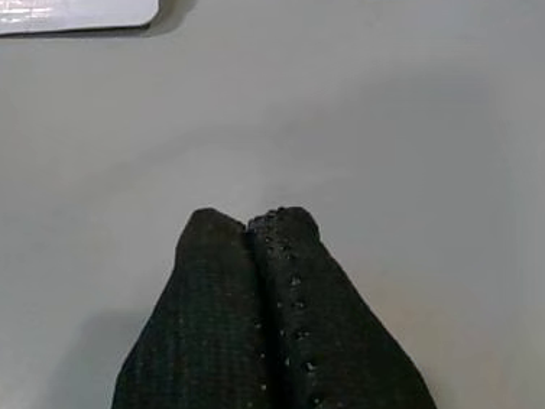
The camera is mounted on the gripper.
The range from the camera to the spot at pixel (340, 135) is 17 centimeters.
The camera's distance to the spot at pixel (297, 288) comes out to 7 centimeters.
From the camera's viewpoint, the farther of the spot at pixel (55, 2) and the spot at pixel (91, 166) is the spot at pixel (55, 2).
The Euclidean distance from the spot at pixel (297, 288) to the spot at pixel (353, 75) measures 13 centimeters.
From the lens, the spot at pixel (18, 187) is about 16 centimeters away.
